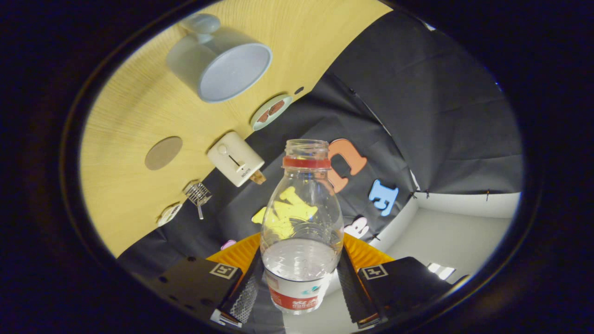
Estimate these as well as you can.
Please tell me the depth of the spot at [271, 125] as seen from the camera. Answer: approx. 74.6 cm
Find out if the spot at [238, 105] is farther than 14 cm from the camera Answer: yes
What distance separates the spot at [377, 191] from the camera? Answer: approx. 104.7 cm
The spot at [312, 175] — depth? Answer: approx. 9.5 cm
